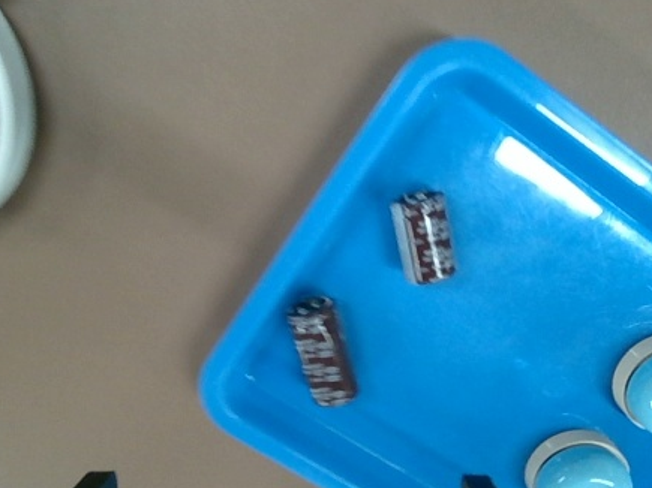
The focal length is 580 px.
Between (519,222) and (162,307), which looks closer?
(519,222)

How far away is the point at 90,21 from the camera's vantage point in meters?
0.32

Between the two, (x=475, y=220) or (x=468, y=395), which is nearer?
(x=475, y=220)

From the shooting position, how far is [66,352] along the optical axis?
14.53 inches

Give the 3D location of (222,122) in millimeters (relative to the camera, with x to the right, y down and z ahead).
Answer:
(-58, -68, 330)

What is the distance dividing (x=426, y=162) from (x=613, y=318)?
5.95 inches

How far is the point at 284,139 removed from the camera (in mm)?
331

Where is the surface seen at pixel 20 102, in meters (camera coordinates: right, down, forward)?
(-0.163, -0.075, 0.314)

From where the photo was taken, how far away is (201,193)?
0.34 metres

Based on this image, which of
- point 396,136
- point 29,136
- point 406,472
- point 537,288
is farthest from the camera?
point 406,472

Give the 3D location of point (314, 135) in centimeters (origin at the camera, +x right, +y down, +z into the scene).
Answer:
(-0.7, -6.0, 33.0)

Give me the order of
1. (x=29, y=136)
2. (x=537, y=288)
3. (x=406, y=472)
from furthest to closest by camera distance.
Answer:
(x=406, y=472) > (x=537, y=288) > (x=29, y=136)

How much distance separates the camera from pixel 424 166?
1.084ft

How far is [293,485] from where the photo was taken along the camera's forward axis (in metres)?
0.39

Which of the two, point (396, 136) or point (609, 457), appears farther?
point (609, 457)

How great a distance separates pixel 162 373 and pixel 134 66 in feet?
0.61

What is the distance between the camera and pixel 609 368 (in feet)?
1.18

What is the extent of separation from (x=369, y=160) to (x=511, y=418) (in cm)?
19.7

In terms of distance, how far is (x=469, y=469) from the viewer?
380 mm

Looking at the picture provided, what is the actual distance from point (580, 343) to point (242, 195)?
0.23 meters

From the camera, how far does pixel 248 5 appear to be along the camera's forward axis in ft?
1.03

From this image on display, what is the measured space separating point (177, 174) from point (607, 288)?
0.26 meters

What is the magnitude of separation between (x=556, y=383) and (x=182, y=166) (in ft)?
0.87
